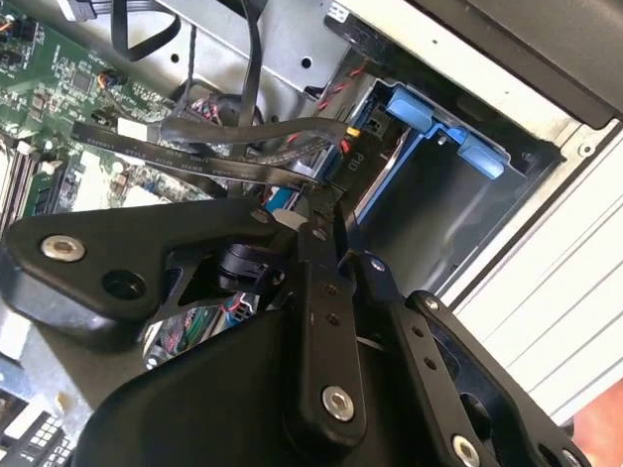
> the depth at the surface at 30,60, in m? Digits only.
0.274
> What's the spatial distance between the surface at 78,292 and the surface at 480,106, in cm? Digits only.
12.8
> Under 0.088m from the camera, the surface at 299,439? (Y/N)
Y
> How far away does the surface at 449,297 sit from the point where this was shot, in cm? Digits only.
15.6
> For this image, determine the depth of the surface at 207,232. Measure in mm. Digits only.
93
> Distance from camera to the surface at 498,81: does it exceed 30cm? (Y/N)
N
